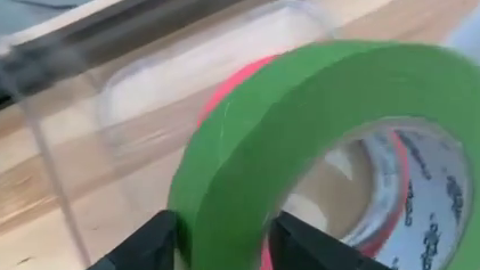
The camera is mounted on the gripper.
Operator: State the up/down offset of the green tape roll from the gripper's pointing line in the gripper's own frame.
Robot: up 4.3 centimetres
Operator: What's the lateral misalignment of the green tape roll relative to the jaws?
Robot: right 2.6 centimetres
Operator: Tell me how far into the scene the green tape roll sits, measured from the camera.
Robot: approximately 9.0 centimetres
